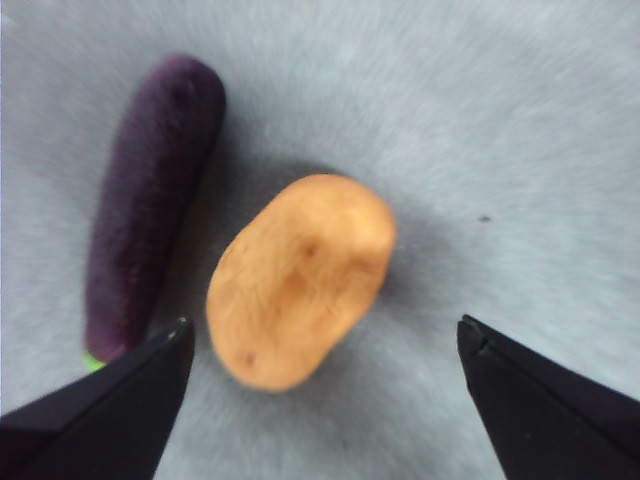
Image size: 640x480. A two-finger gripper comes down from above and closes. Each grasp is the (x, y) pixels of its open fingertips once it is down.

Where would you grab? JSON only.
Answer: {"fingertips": [[240, 218], [375, 342]]}

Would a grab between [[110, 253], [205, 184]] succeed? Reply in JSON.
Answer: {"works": false, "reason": "finger_hits_object"}

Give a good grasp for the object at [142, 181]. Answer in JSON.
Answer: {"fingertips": [[110, 135], [252, 174]]}

